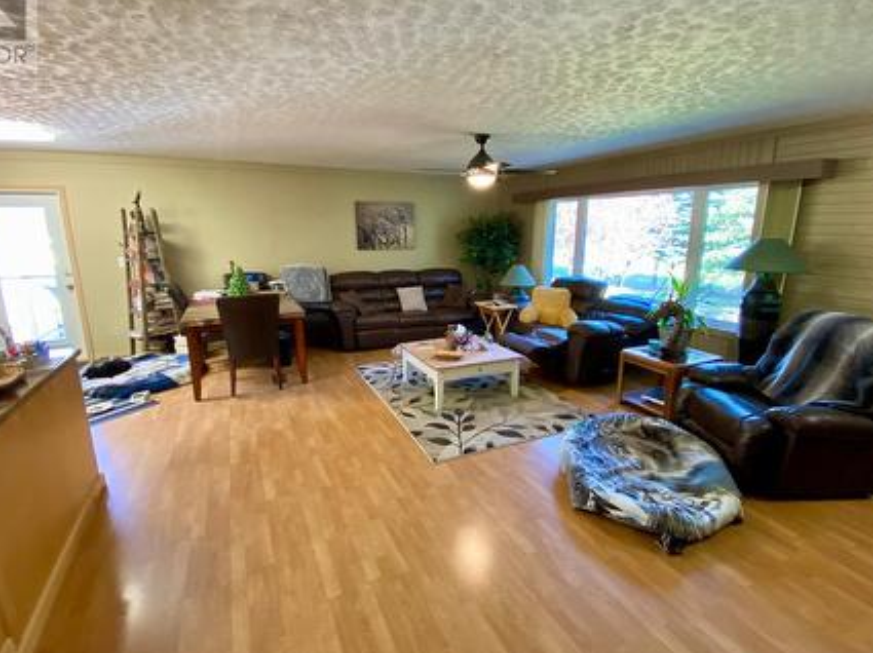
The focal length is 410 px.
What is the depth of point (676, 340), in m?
3.238
